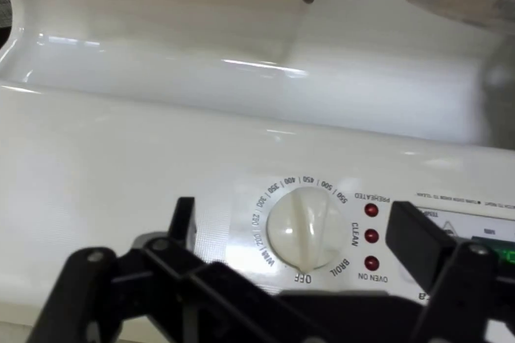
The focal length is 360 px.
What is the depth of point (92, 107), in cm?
27.3
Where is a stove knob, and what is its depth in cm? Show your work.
Position in the image: (307, 229)
Edges: (284, 195), (325, 265)
Size in the image = sqrt((325 - 284)^2 + (265 - 195)^2) = 81 px
Real size ≈ 5.2 cm
Distance = focal length * real size / size in the image = 360 * 5.2 / 81 = 23.1 cm
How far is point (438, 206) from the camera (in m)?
0.252
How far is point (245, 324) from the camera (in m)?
0.076
